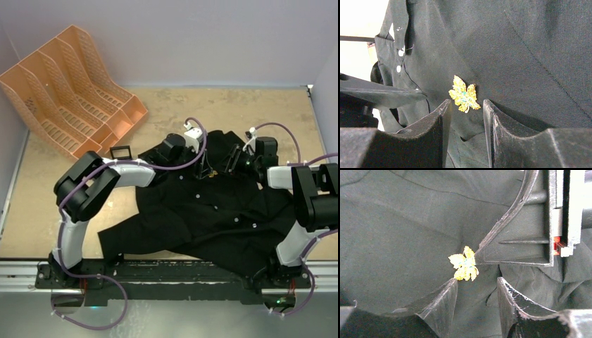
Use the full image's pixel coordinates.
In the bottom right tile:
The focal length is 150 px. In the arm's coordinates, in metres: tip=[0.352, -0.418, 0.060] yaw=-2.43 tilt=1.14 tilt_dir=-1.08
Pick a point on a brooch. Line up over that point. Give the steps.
Brooch: pixel (463, 267)
Where the gripper would land: (465, 283)
Error right in the image ≈ -0.004 m
Error up in the image ≈ 0.019 m
Image right, in the arm's axes = (cos(yaw), sin(yaw)) = (cos(-2.43), sin(-2.43)) = (-0.757, -0.653)
Image up, in the arm's axes = (-sin(yaw), cos(yaw)) = (0.653, -0.757)
Move = error right · image right + error up · image up = -0.004 · (-0.757, -0.653) + 0.019 · (0.653, -0.757) = (0.015, -0.012) m
Target = tip + move = (0.352, -0.418) + (0.015, -0.012) = (0.367, -0.430) m
Distance to move = √(0.015² + (-0.012)²) = 0.019 m
Lined up before moving (within 0.02 m)? 0.019 < 0.02, so yes
